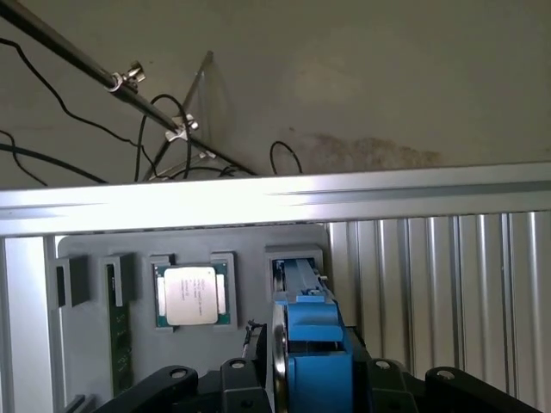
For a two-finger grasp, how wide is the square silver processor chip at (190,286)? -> About 3.7cm
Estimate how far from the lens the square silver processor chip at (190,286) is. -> About 24.5cm
